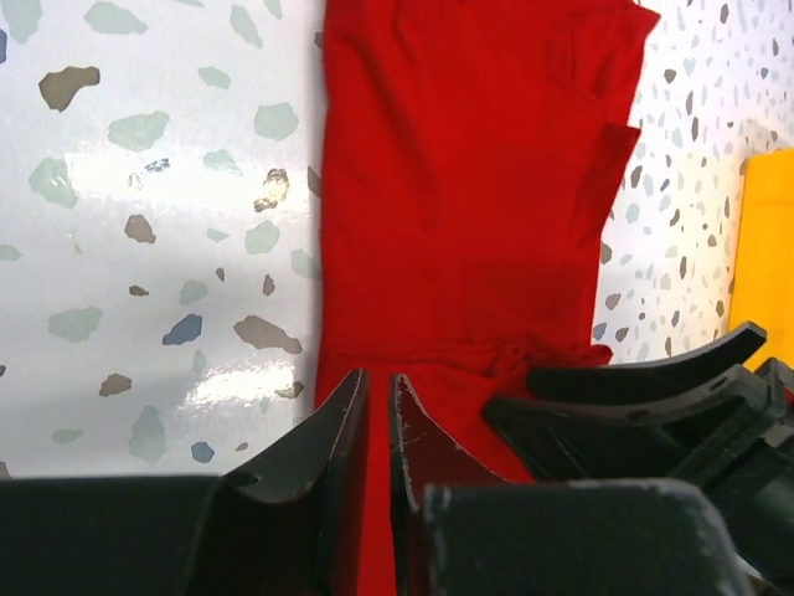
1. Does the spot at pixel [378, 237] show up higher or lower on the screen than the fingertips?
Higher.
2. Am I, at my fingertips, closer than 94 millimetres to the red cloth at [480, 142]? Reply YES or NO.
NO.
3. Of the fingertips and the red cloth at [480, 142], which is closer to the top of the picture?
The red cloth at [480, 142].
